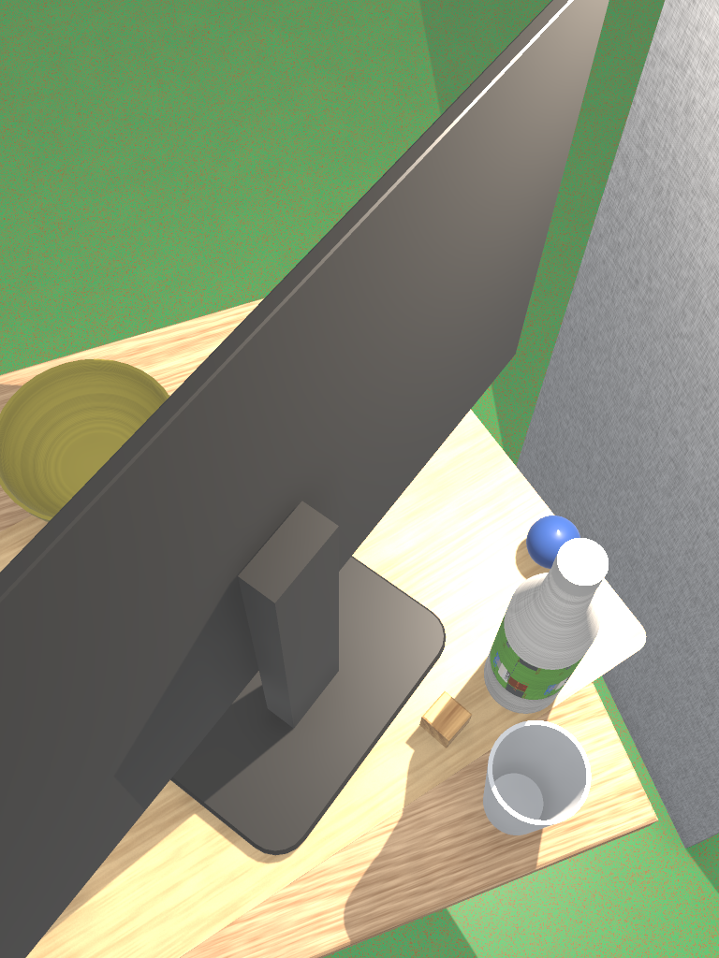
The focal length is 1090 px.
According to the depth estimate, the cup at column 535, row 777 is 31.2 in from the camera.
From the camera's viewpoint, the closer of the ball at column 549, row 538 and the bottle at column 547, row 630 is the bottle.
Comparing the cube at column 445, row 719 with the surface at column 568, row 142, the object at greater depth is the cube at column 445, row 719.
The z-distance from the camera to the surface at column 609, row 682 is 58.7 in.
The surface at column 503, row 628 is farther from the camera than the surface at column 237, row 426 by 11.0 in.
